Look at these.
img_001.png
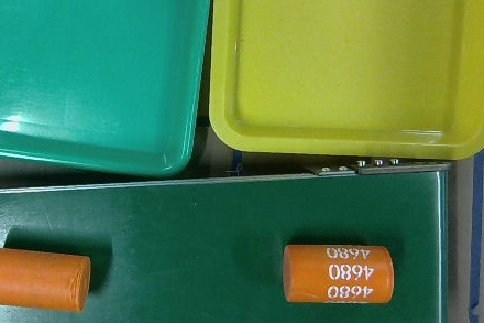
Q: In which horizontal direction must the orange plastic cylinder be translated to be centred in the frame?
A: left
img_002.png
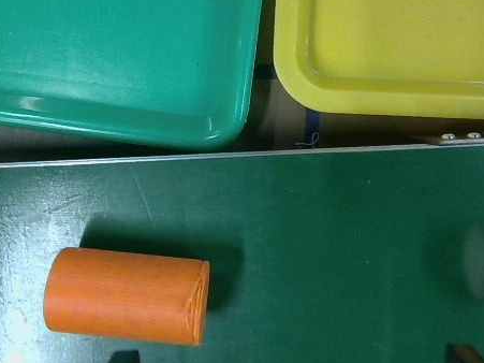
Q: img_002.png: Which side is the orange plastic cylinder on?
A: left
